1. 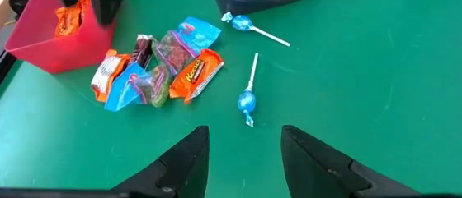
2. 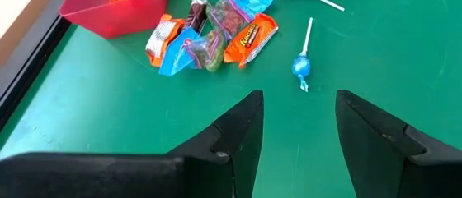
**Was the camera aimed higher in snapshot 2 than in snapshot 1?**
no

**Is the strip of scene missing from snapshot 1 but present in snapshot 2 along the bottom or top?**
bottom

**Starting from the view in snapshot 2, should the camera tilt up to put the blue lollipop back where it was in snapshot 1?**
yes

